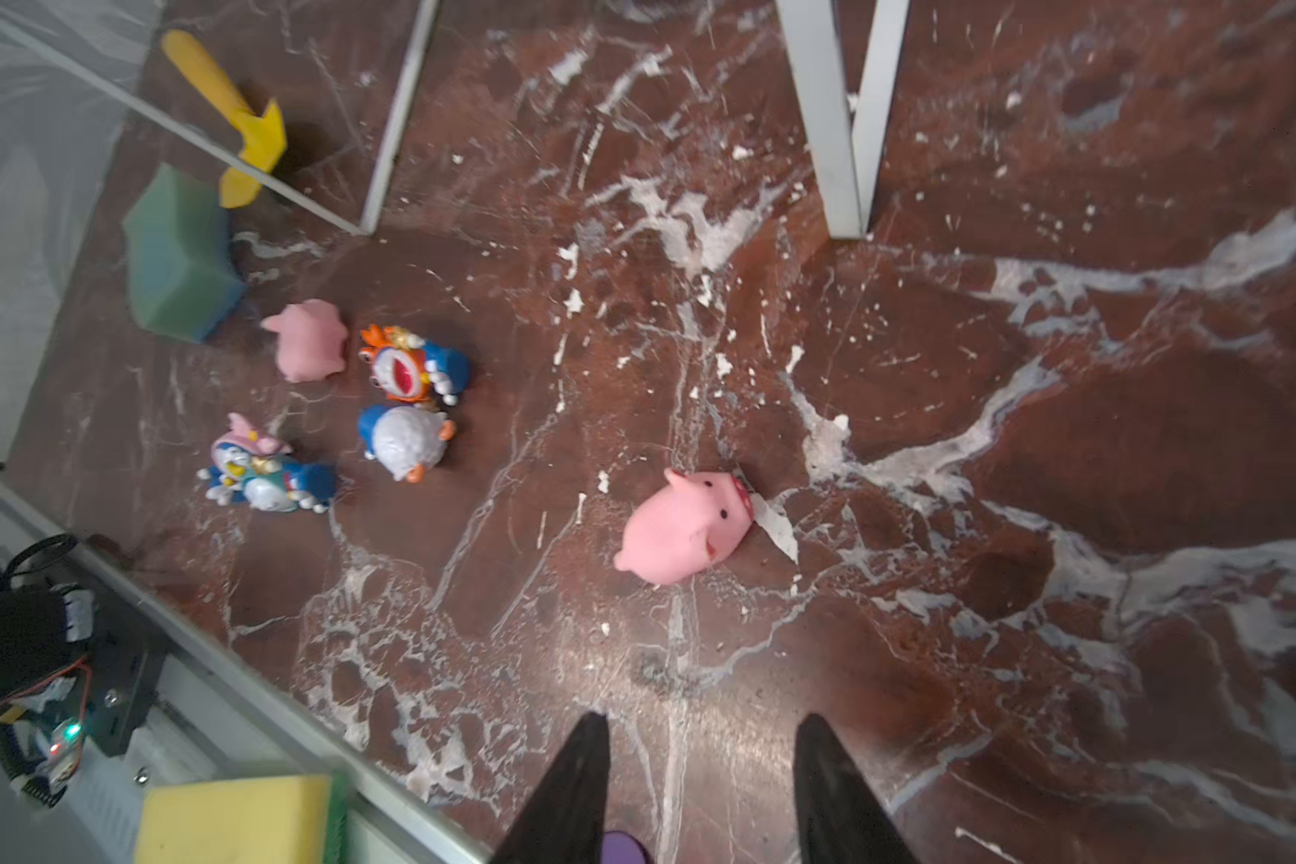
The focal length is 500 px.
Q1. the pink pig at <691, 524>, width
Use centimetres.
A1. Around 4.5 centimetres.

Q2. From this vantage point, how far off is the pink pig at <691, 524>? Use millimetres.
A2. Around 166 millimetres.

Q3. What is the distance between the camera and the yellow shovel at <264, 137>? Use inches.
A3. Around 14.1 inches.

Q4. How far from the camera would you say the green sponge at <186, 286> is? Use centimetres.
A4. Around 32.4 centimetres.

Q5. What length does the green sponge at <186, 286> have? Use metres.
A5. Around 0.113 metres.

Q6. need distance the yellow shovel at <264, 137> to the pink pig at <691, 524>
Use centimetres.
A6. Around 42.9 centimetres.

